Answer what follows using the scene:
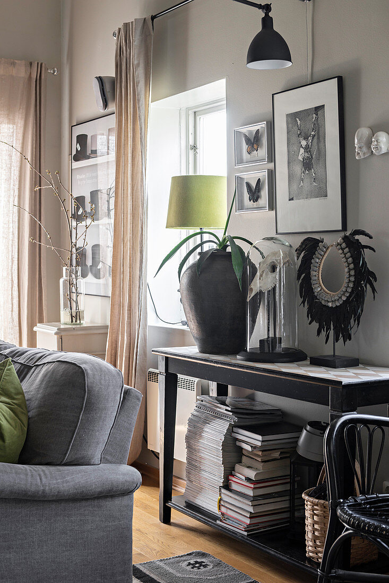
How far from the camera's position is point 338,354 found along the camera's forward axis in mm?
2541

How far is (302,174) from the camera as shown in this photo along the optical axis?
2.69 metres

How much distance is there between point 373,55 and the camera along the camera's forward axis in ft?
7.87

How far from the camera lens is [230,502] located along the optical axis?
8.51 feet

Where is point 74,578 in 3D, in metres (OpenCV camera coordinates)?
(-0.34, 0.82, 1.85)

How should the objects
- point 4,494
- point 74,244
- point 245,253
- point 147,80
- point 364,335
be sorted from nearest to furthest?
point 4,494 → point 364,335 → point 245,253 → point 147,80 → point 74,244

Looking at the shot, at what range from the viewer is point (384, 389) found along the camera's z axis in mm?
2113

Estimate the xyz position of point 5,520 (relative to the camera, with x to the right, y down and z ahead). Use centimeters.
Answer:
(-51, 62, 175)

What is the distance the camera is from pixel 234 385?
97.5 inches

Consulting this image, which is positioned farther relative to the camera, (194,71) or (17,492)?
(194,71)

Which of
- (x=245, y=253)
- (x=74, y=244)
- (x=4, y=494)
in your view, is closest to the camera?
(x=4, y=494)

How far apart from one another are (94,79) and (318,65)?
1.78 meters

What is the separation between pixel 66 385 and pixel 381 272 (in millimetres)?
1208

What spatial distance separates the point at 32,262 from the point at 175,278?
4.33 ft

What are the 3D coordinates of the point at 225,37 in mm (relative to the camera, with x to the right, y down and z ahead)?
(152, -1232, 3133)

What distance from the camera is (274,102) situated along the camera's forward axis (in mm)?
2809

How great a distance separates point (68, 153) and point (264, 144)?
218 centimetres

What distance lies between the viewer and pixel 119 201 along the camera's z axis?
3752 millimetres

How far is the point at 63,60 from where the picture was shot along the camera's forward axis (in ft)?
15.5

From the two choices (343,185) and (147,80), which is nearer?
(343,185)

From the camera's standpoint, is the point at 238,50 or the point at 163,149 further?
the point at 163,149

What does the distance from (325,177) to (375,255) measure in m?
0.39

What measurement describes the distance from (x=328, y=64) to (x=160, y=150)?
143 cm
